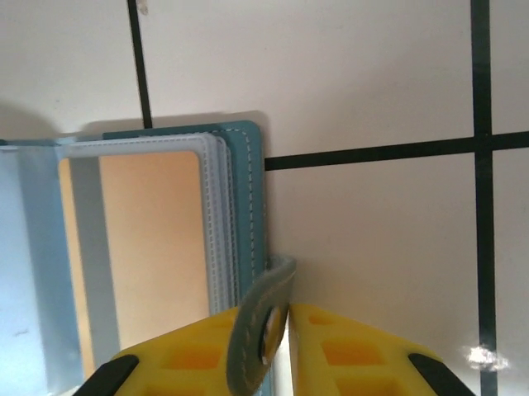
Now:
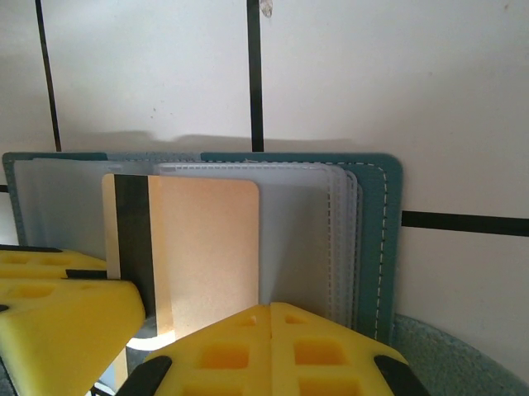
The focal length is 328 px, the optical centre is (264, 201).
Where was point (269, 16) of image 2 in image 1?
[145, 14]
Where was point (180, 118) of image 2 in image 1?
[81, 107]
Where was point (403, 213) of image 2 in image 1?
[265, 160]
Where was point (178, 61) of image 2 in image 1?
[75, 56]
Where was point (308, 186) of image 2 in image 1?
[185, 148]
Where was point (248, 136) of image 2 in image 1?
[139, 117]
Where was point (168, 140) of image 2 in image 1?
[71, 128]
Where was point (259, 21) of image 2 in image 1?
[137, 19]
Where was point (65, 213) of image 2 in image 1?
out of view
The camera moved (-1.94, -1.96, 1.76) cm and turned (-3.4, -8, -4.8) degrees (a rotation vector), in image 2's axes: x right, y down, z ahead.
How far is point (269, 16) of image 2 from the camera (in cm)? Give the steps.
Same point in image 1: (145, 14)
Lens distortion: small
Without the rotation = (145, 14) rotated by (3.4, 8, 4.8) degrees = (208, -13)
Parallax in x = 208 - 269 = -61 px
Pixels from centre = 208 - 264 = -56 px
Depth = (focal length * move right - pixels from centre * move ahead) / parallax = (328 * (-1.94) - (-56) * 1.76) / (-61) = (-636.32 - (-98.56)) / (-61) = -537.76 / (-61) = 8.8 cm
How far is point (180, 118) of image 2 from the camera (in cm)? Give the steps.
Same point in image 1: (81, 107)
Lens distortion: small
Without the rotation = (81, 107) rotated by (3.4, 8, 4.8) degrees = (143, 80)
Parallax in y = 80 - 118 = -38 px
Pixels from centre = 80 - 201 = -121 px
Depth = (focal length * move down - pixels from centre * move ahead) / parallax = (328 * (-1.96) - (-121) * 1.76) / (-38) = (-642.88 - (-212.96)) / (-38) = -429.92 / (-38) = 11.3 cm
